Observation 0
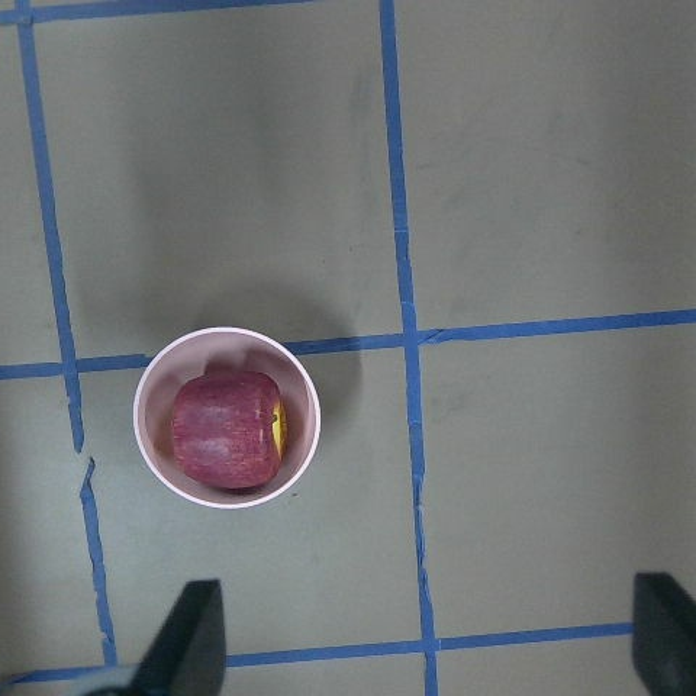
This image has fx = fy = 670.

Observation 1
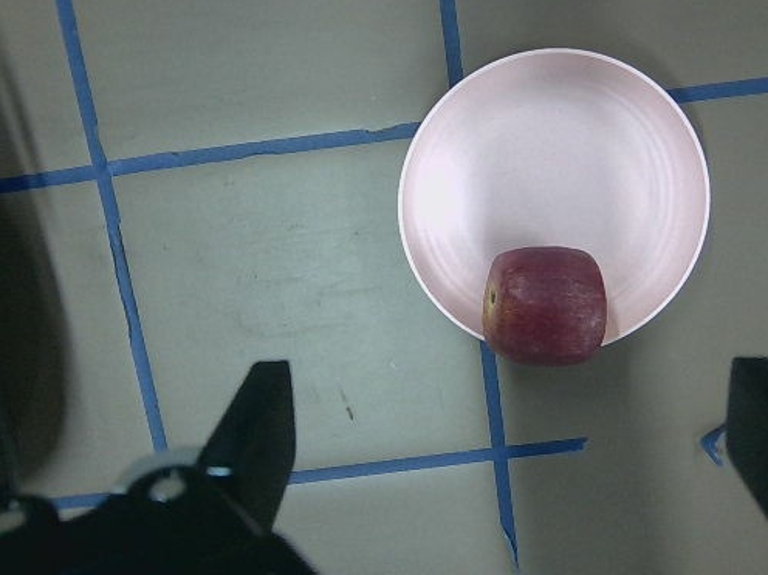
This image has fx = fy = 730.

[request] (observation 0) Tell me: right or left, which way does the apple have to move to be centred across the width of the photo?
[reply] right
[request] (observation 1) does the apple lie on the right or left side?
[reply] right
